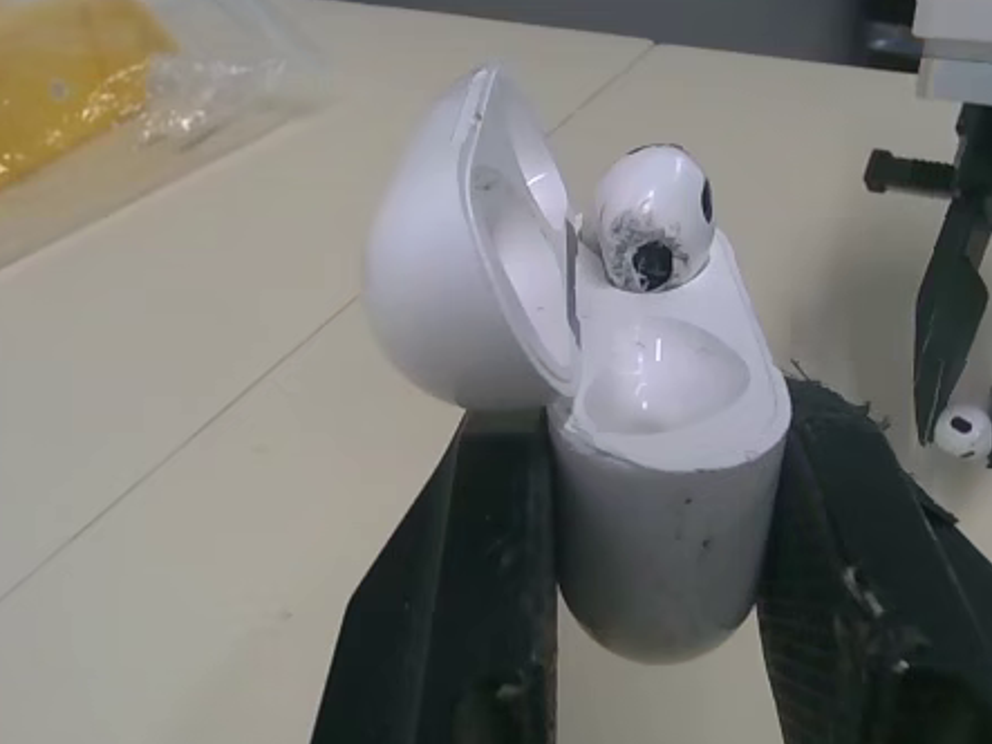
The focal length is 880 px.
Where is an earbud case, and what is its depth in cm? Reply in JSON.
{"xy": [493, 308], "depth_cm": 6.7}
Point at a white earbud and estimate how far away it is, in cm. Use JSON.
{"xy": [966, 426], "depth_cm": 22.7}
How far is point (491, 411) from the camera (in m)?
0.07
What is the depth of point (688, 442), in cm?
6.9
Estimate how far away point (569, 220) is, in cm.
8.8
